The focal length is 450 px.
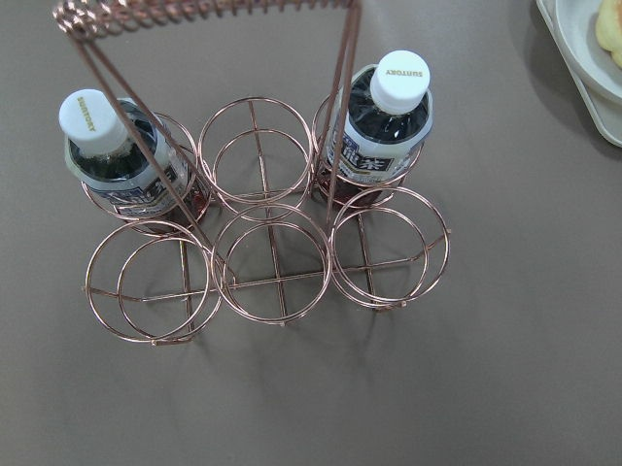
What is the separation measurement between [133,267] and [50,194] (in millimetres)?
113

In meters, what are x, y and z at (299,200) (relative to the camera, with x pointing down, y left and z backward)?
(-0.034, 0.011, -0.432)

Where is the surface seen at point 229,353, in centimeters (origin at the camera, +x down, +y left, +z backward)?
(10.9, 7.5, -41.6)

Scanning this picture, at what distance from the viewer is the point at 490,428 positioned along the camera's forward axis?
0.409 meters

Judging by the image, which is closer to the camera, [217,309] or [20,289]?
[217,309]

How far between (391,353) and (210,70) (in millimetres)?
344

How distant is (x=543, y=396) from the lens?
417 mm

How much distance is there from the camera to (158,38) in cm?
48.7

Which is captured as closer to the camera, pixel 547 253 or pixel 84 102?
pixel 84 102

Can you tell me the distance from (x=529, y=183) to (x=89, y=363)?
0.460 meters

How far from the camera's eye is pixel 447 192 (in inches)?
18.04

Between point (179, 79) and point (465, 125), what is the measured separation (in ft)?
1.000

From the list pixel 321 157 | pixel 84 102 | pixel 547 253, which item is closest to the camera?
pixel 84 102

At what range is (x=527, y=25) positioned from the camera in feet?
1.658

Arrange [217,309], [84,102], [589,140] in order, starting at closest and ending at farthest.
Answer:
[84,102], [217,309], [589,140]

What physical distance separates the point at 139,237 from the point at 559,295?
1.348 ft

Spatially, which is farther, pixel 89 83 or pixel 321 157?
pixel 89 83

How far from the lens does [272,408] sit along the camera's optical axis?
40.7 centimetres

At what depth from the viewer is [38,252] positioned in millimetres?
431

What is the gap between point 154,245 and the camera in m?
0.437

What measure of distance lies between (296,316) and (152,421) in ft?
0.521

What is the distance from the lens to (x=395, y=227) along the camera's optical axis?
17.68 inches

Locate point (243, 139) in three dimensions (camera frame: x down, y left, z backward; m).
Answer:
(-0.099, 0.070, -0.465)
